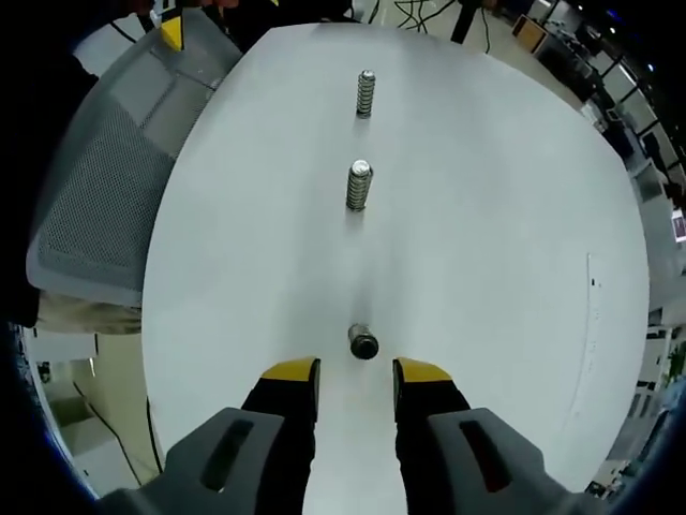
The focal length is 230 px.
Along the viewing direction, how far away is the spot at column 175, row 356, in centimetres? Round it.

16 cm.

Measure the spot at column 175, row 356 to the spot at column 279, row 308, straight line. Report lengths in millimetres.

130 mm.

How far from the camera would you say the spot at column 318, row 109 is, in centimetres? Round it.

21 cm.

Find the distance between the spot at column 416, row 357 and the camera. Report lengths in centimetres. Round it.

17 cm.

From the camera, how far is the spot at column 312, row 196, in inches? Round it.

7 in.

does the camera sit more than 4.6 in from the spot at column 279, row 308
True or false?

True.

